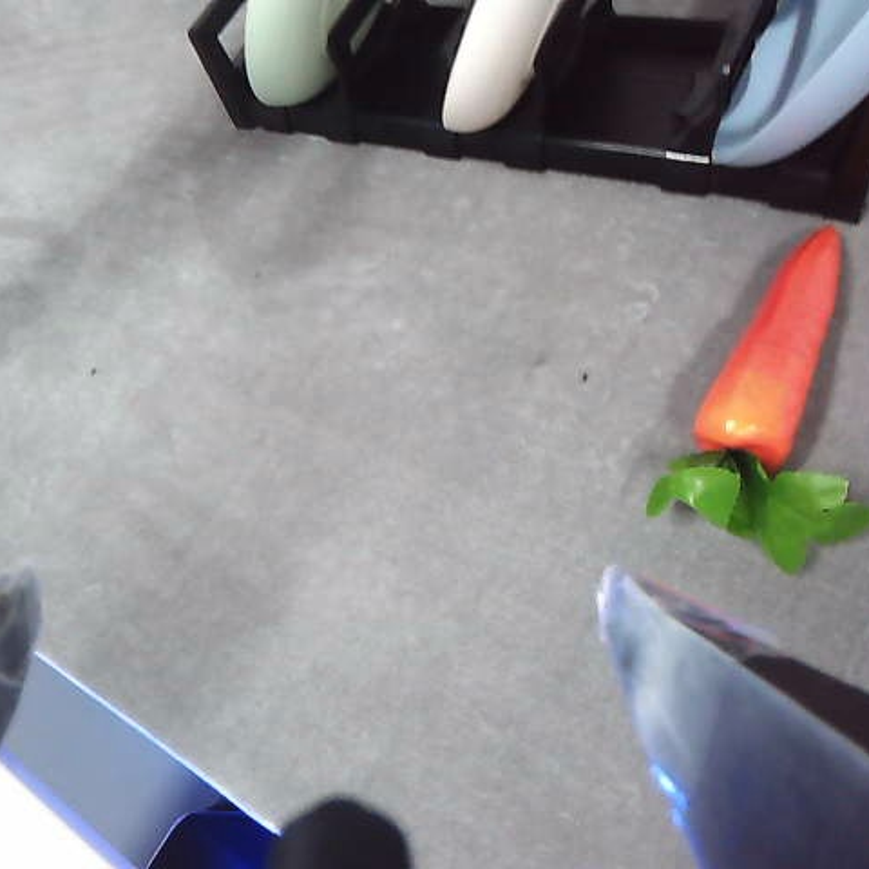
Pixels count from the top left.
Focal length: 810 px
How far must the end effector move forward until its tips are level with the carrot at (775,362)? Reply in plain English.
Answer: The carrot at (775,362): 22.4 centimetres.
Euclidean distance, fingertips → the rack at (549,127)? Reply in plain English.
Answer: The rack at (549,127) is 42.2 centimetres away.
In image terms, is the carrot at (775,362) left of the end effector?
Answer: no
